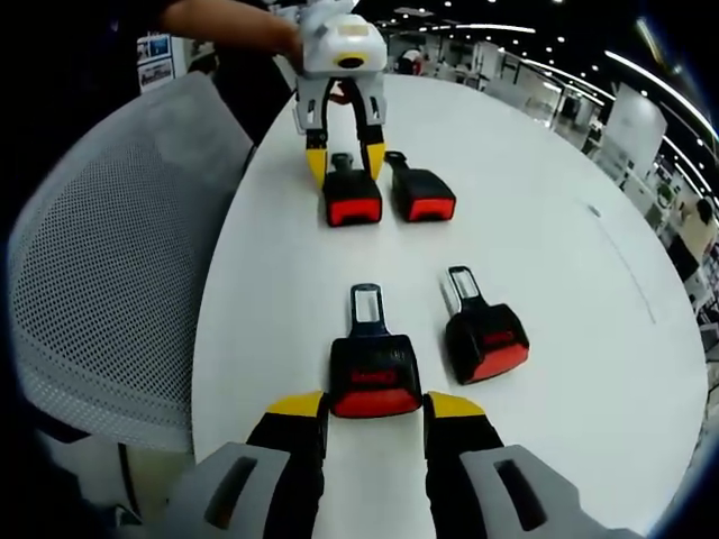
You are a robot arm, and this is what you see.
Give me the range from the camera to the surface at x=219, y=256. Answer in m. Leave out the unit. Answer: 0.195
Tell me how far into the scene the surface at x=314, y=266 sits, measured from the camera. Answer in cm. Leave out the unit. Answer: 19.2
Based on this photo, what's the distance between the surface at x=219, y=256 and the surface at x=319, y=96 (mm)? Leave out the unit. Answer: 190
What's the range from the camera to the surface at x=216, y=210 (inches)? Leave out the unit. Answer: 10.1
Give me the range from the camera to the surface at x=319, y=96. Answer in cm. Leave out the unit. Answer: 19.0
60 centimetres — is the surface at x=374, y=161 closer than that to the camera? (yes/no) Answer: Yes.
